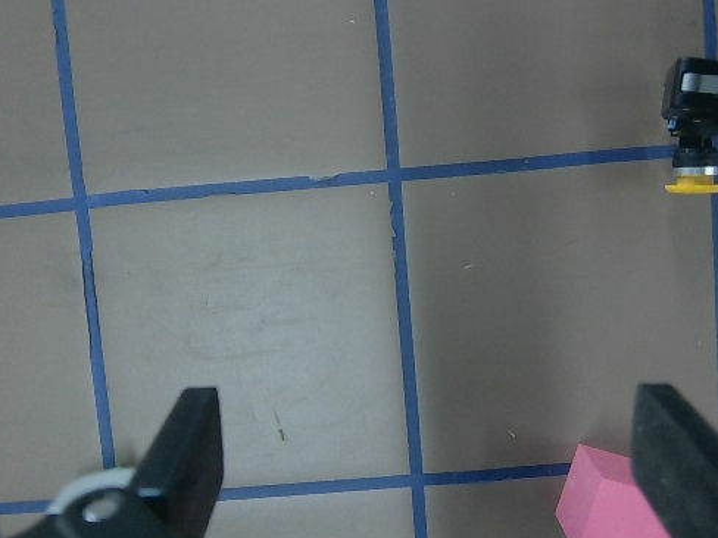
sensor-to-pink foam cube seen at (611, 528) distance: 47.3 centimeters.
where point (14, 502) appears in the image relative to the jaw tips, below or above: Below.
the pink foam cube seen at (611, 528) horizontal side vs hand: Right.
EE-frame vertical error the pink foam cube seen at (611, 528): 22.6 centimeters down.
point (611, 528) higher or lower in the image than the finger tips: Lower.
